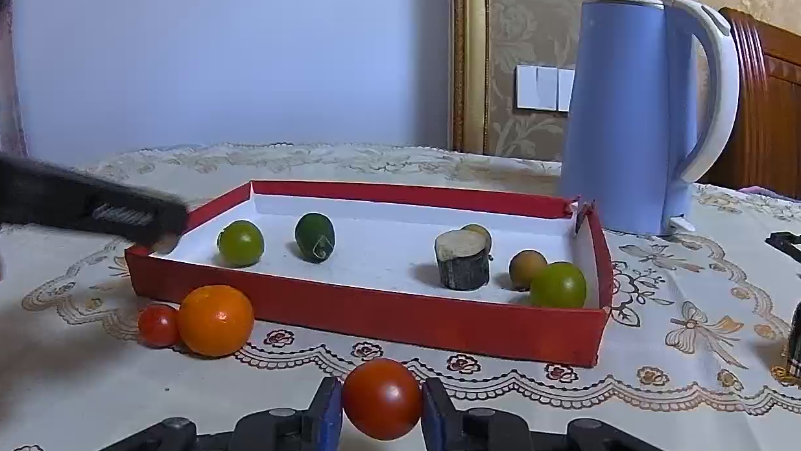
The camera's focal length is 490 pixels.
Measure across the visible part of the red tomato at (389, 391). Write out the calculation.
Physical size ≈ 2.2 cm
Edges: (355, 426), (409, 372)
Size in the image = sqrt((409 - 355)^2 + (426 - 372)^2) = 76 px
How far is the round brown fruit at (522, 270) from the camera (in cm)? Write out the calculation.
Physical size ≈ 2.7 cm
Edges: (512, 284), (537, 251)
Size in the image = sqrt((537 - 512)^2 + (284 - 251)^2) = 41 px
Depth = focal length * physical size / size in the image = 490 * 2.7 / 41 = 32.3 cm
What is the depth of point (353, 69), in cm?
101.1
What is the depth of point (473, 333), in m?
0.250
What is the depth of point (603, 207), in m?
0.433
